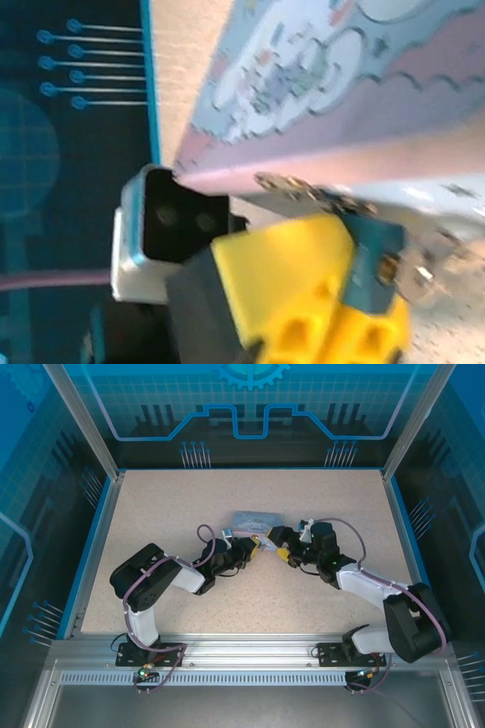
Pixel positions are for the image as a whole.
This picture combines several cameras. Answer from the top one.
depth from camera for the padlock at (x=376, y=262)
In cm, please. That's 14.0 centimeters.
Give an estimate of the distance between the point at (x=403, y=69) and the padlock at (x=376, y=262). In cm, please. Around 5.7 centimeters.
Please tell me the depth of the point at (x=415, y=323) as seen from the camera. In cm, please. I'd estimate 26.6 centimeters.
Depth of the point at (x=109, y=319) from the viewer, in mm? About 186 millimeters from the camera.
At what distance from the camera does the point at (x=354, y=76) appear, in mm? Around 117 millimeters.
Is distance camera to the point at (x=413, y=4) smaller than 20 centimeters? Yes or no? yes
